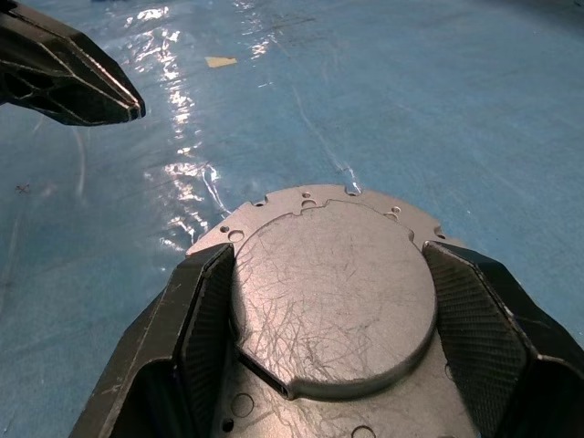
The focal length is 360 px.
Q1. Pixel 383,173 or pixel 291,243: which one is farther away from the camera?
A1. pixel 383,173

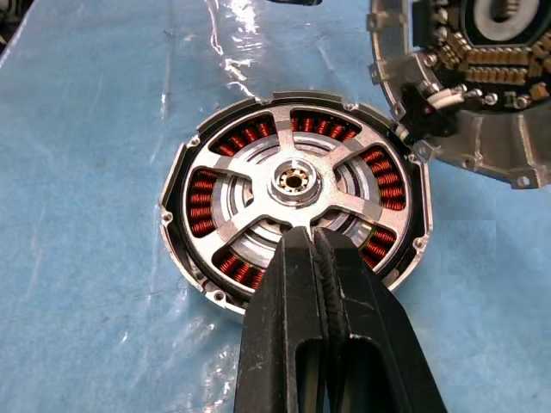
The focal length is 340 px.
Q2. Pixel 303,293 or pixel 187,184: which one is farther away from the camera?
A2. pixel 187,184

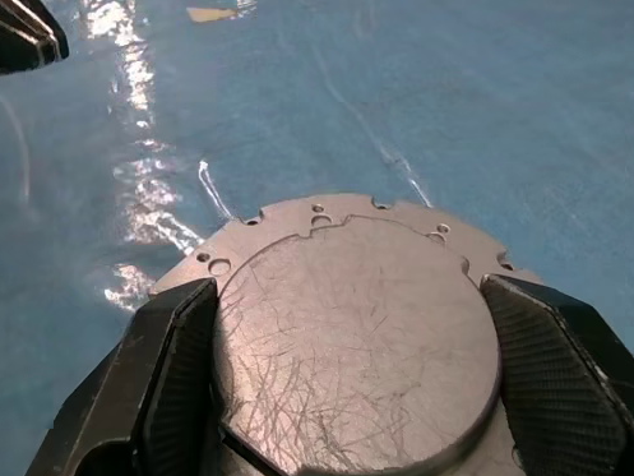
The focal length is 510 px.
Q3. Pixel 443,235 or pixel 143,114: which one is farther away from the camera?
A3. pixel 143,114

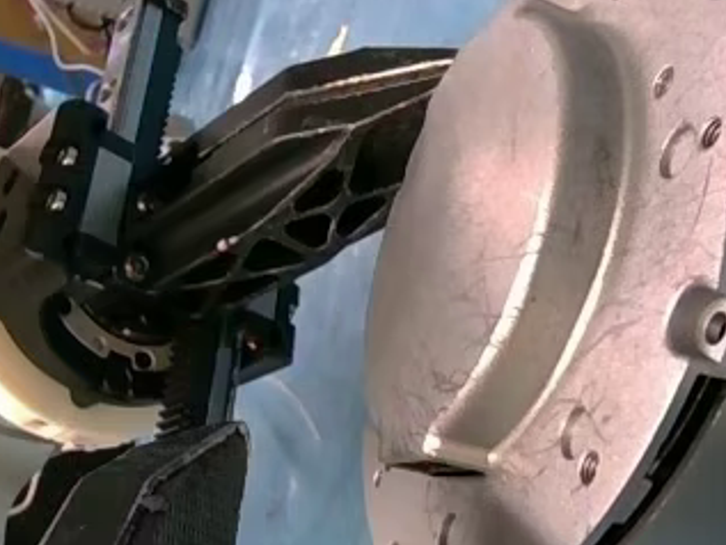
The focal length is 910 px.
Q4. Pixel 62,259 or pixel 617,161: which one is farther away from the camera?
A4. pixel 62,259

